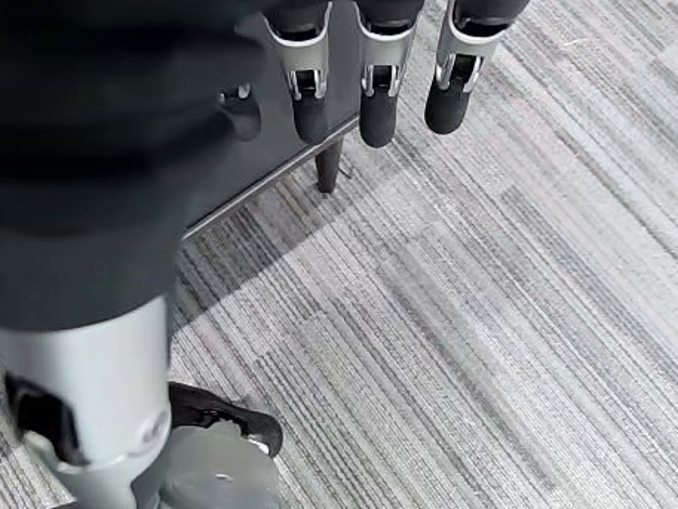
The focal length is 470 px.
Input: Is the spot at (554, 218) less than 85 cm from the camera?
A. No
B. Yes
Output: B
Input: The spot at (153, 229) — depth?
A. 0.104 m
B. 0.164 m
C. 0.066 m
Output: C
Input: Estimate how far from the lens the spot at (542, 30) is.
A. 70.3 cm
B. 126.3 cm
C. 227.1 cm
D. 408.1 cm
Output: A
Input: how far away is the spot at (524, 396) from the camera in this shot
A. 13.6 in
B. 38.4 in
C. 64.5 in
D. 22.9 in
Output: D
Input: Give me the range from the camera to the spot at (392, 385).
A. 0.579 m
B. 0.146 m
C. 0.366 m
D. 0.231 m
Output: A
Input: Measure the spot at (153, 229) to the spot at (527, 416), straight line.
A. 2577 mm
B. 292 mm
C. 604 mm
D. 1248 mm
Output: C
